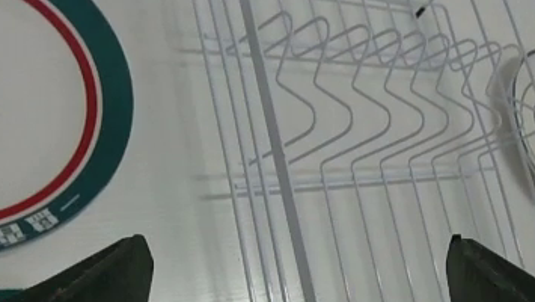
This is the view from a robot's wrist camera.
If the dish rack at x=362, y=43 had to be moved to sit on the centre marker, should it go right or left?
left
If this photo were mirrored side-to-side, on which side of centre would the dish rack at x=362, y=43 be: left or right?
left
